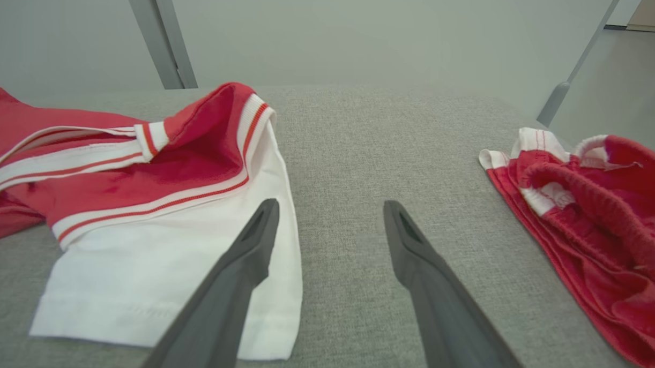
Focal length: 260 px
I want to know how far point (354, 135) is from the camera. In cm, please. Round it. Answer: 24cm
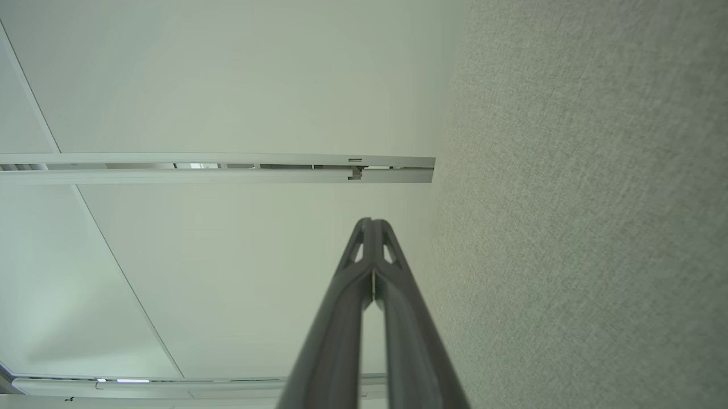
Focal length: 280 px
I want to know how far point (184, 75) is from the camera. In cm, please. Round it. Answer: 64cm
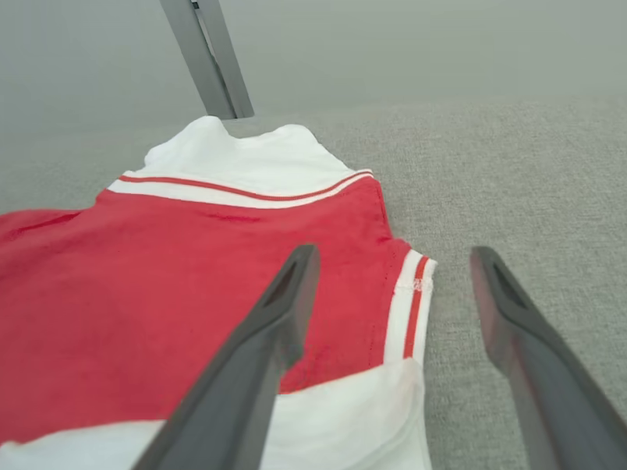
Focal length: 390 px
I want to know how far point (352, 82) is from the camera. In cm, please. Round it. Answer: 60cm
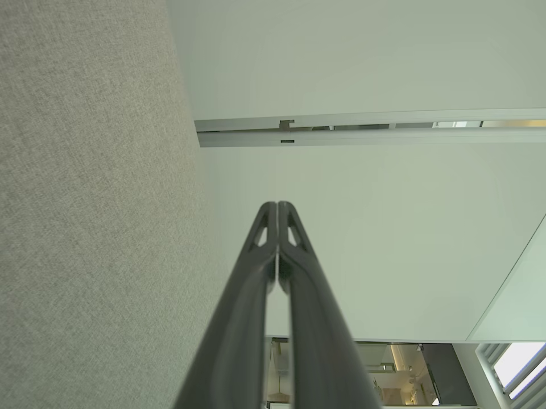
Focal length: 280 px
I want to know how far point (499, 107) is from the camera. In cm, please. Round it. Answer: 62cm
